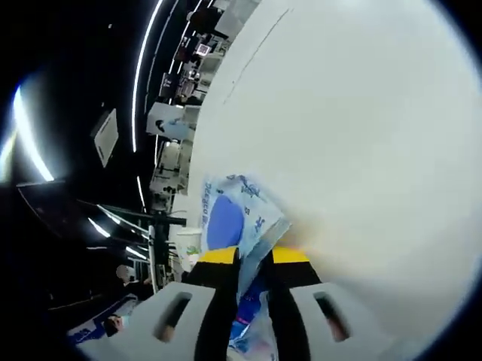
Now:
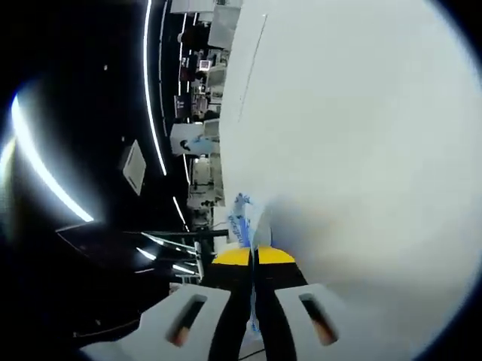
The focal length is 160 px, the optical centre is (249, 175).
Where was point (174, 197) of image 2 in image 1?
[138, 176]
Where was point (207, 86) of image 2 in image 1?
[198, 71]
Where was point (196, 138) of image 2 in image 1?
[173, 120]
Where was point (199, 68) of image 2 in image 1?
[196, 51]
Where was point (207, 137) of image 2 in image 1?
[184, 122]
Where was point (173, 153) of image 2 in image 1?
[147, 131]
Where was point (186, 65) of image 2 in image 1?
[185, 45]
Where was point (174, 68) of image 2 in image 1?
[173, 45]
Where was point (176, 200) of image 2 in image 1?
[139, 180]
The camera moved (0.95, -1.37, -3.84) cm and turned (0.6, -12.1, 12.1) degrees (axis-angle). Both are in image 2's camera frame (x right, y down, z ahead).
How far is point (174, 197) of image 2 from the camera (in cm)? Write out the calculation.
Same point in image 1: (138, 176)
Lens distortion: too large to triangulate
Depth by eye ≈ 530.3 cm
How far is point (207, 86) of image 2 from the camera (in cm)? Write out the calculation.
Same point in image 1: (198, 71)
Lens distortion: too large to triangulate
Depth by eye ≈ 239.7 cm
